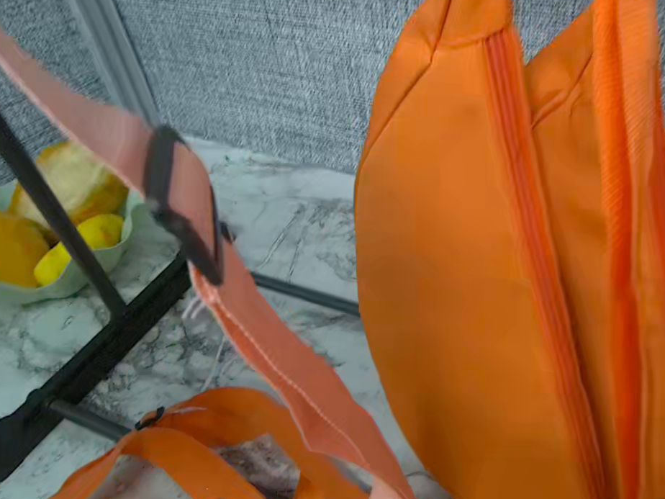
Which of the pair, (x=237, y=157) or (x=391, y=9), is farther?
(x=237, y=157)

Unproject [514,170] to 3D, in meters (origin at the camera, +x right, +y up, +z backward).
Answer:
(0.086, 0.035, -0.214)

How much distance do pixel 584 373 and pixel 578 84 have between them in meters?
0.14

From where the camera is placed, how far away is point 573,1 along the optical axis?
0.46m

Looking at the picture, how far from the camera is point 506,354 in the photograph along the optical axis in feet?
0.80

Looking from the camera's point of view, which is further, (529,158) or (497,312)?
(497,312)

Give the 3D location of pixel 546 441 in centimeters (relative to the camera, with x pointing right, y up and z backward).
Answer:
(11.7, -9.8, -24.2)

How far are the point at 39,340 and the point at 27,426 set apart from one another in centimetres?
12.9

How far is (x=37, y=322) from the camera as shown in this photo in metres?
0.62

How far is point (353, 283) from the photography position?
587 millimetres

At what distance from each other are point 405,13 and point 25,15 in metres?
0.53

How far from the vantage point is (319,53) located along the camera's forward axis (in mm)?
674

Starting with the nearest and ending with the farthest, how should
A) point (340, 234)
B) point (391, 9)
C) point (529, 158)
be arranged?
point (529, 158)
point (391, 9)
point (340, 234)

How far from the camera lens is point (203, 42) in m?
0.78

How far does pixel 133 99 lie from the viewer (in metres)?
0.90

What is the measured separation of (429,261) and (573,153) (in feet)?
0.31

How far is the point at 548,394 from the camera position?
0.23 metres

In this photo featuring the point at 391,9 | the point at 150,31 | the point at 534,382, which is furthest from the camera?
the point at 150,31

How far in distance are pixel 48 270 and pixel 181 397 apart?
0.20m

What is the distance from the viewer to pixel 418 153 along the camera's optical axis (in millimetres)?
241

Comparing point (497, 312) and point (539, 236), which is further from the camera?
point (497, 312)

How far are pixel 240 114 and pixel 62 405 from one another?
0.47 m

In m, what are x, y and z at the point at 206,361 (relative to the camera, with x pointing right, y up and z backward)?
(-0.120, -0.108, -0.535)
